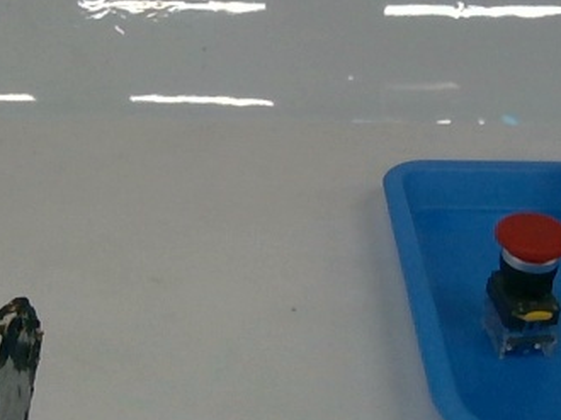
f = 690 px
Question: Depth of the red button at (x=527, y=279) from the viewer (metres)? Reply in plain English.
Answer: Depth: 0.355 meters.

Question: Could you check which is nearer to the camera, the point at (x=114, y=119) or the point at (x=413, y=391)? Reply in plain English.
Answer: The point at (x=413, y=391) is nearer the lens.

Question: Judging from the image, how far is the point at (x=113, y=150) from the red button at (x=527, y=279) (metres)? Reply in plain English.
Answer: Around 0.382 meters.

Question: From this vantage point, how far off is the point at (x=213, y=101) (metres)? Reply in plain English.
Answer: Around 0.663 meters.

